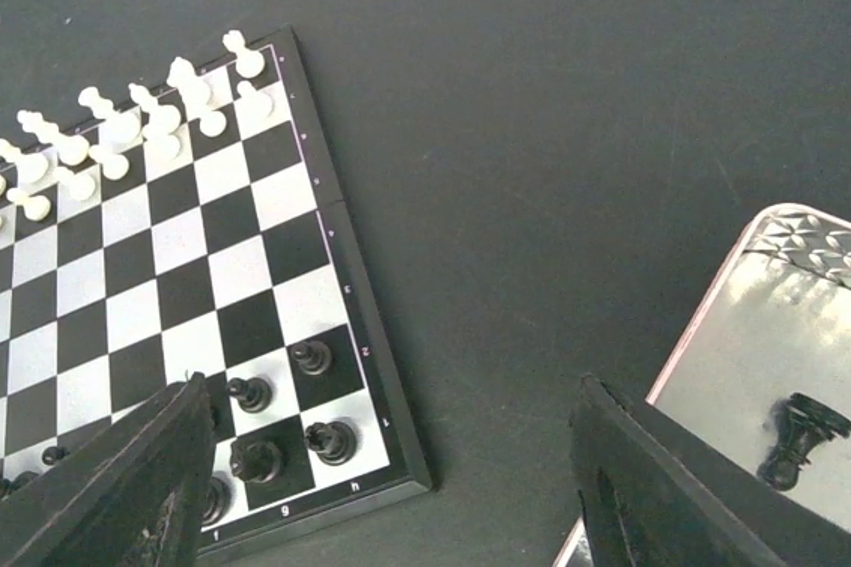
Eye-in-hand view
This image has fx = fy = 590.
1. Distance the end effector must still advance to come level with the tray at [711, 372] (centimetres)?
Approximately 11.0 centimeters.
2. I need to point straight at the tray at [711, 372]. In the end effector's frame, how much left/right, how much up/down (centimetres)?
To center the tray at [711, 372] on the tool axis, the gripper moves 12.9 centimeters right and 8.8 centimeters down.
